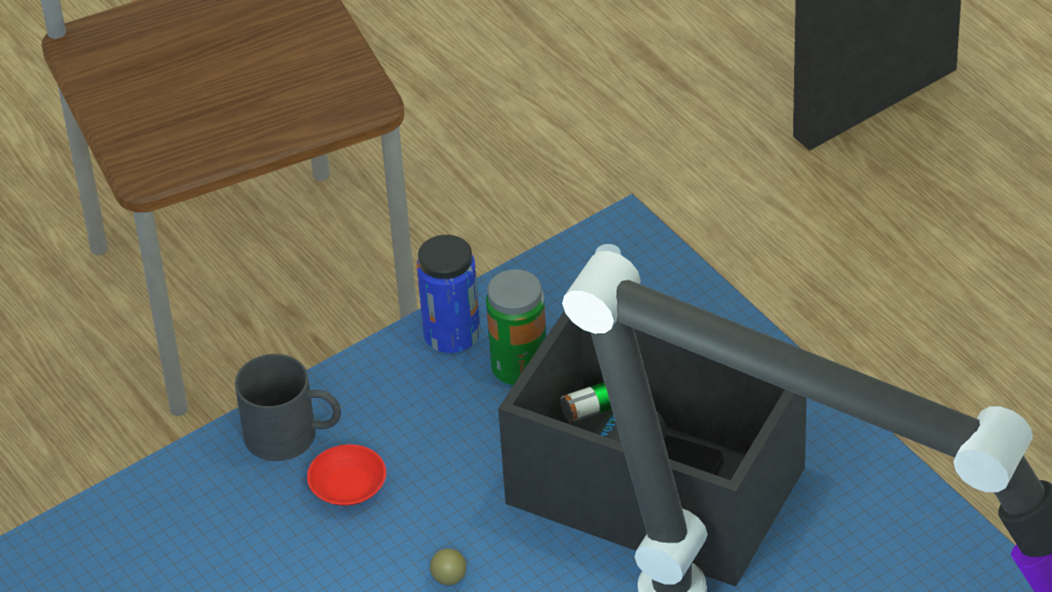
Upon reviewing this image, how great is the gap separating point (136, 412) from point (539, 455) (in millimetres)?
1328

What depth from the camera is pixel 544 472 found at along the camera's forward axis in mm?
3850

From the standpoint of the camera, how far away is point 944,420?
3362 millimetres

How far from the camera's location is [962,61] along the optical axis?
5473mm

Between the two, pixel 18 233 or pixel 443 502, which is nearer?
pixel 443 502

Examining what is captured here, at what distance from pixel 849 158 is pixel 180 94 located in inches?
45.05

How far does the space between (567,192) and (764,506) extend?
1.536 m

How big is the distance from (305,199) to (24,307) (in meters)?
0.485

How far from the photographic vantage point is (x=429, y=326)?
13.371ft

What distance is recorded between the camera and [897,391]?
3.385 metres

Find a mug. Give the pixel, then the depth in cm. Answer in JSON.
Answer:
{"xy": [279, 407], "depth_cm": 392.5}

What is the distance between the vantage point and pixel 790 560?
3.851m

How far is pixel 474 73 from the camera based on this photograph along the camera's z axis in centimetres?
550.6

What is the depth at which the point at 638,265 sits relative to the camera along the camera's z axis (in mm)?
4194

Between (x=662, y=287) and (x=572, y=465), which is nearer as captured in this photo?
(x=572, y=465)

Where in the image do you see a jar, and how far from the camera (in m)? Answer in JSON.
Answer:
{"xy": [448, 293], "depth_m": 4.020}

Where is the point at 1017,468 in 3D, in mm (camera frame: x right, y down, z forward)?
(498, 175, 3356)

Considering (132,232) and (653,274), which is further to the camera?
(132,232)

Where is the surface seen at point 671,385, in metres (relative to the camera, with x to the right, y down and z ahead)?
(0.174, 0.106, 3.939)
